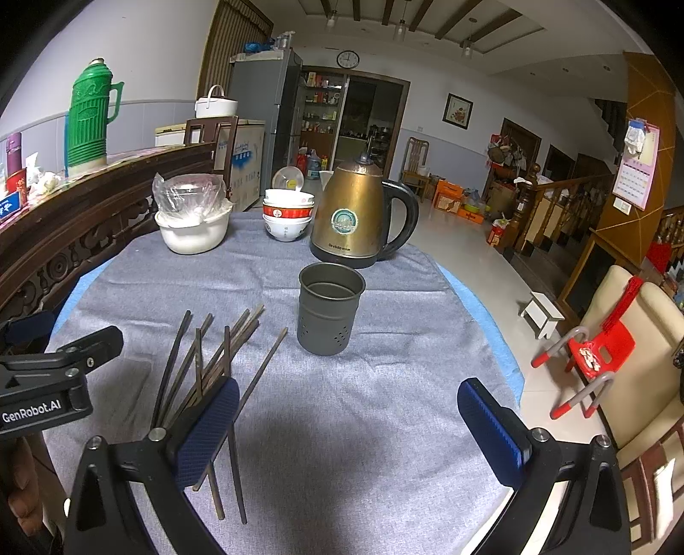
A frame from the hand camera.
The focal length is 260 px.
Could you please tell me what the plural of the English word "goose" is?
Geese
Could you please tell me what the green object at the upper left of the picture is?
A thermos flask
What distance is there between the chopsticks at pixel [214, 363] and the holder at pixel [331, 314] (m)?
0.16
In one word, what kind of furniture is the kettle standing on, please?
Table
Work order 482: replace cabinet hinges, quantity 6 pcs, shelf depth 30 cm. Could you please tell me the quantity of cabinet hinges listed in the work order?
6 pcs
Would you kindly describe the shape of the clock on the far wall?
The clock on the wall is round.
